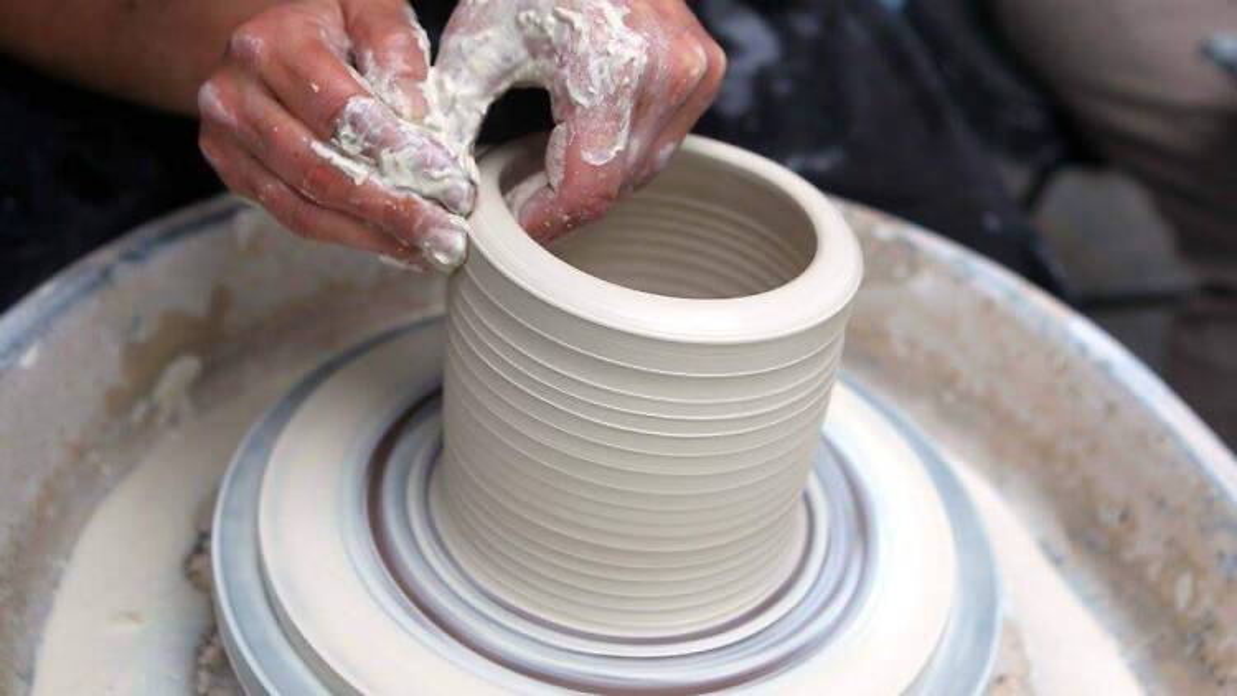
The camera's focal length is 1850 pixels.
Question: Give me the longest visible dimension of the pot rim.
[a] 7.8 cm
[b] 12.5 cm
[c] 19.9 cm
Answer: b

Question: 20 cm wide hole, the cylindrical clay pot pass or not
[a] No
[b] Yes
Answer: b

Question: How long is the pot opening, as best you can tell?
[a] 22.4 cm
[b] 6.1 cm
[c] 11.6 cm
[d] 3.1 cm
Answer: c

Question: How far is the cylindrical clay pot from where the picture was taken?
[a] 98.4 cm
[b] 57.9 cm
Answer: b

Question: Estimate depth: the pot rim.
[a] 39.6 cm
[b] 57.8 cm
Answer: b

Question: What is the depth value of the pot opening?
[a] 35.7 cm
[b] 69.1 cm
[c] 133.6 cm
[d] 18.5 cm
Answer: b

